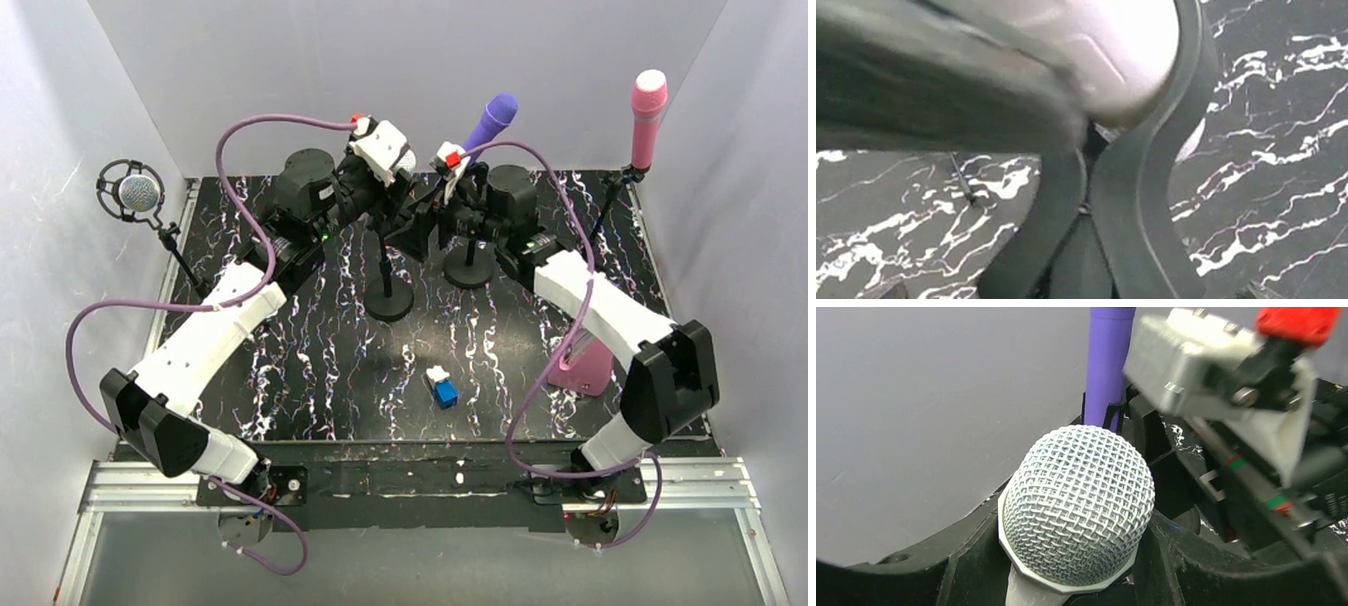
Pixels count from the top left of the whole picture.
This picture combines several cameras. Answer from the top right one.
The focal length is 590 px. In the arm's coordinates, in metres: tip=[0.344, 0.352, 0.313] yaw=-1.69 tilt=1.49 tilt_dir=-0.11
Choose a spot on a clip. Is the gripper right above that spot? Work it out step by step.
Clip: pixel (1120, 206)
Going straight down, the gripper lands at: (1069, 297)
Offset right in the image ≈ 0.015 m
Offset up in the image ≈ 0.007 m
Image right, in the arm's axes = (cos(yaw), sin(yaw)) = (cos(-1.69), sin(-1.69)) = (-0.119, -0.993)
Image up, in the arm's axes = (-sin(yaw), cos(yaw)) = (0.993, -0.119)
Move = offset right × image right + offset up × image up = 0.015 × (-0.119, -0.993) + 0.007 × (0.993, -0.119) = (0.005, -0.016) m
New position = tip + move = (0.344, 0.352) + (0.005, -0.016) = (0.349, 0.336) m
Distance to move = √(0.005² + (-0.016)²) = 0.017 m
Lined up (within 0.02 m)? 0.017 < 0.02, so yes
